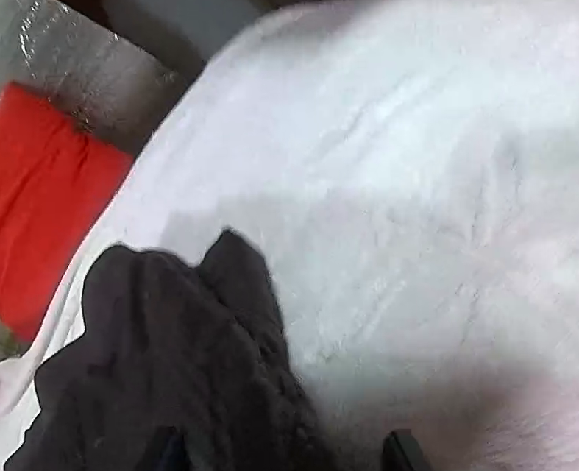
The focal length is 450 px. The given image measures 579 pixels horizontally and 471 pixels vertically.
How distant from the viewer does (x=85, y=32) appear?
2.568 ft

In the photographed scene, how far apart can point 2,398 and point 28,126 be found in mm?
494

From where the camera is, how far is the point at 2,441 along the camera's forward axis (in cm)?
52.3

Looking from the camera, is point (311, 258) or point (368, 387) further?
point (311, 258)

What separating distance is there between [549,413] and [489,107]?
137mm

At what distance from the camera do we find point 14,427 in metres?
0.533

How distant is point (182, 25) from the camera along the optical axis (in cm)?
90.2

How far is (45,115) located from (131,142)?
0.216m

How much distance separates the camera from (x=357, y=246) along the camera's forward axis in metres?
0.212

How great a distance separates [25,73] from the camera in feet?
2.517

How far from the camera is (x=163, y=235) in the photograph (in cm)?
39.5

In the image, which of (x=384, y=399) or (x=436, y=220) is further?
(x=436, y=220)

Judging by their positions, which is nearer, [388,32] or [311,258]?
[311,258]

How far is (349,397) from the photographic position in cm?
17.3

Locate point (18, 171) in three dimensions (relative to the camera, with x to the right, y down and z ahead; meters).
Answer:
(-0.497, -0.140, 0.729)

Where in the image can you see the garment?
[212,403]

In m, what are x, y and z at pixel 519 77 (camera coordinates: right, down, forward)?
(0.109, -0.080, 0.188)

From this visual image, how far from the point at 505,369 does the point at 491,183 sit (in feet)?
0.250
